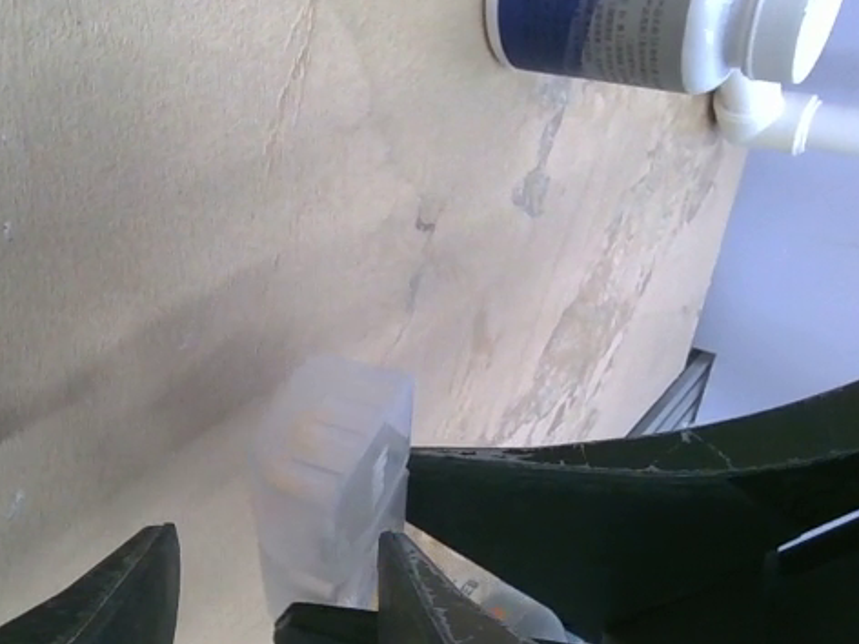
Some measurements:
After a 30cm push forward along its pointing axis, is the end effector still shy of the container at pixel 661,30? True or false? False.
Tell me the sideways offset of the white cap at pixel 796,15 relative to the end effector. Roughly is fine. Answer in a sentence. The left/right gap between the gripper fingers and the white cap at pixel 796,15 measures 13cm to the right.
How far must the end effector move forward until its tips are level with the white cap at pixel 796,15? Roughly is fine. Answer in a sentence. In the pointing direction, the distance still to close between the jaws and the white cap at pixel 796,15 is 12cm.
Relative to my gripper, is the container at pixel 661,30 on the left or the right? Answer in a sentence. Relative to the end effector, the container at pixel 661,30 falls on the right.
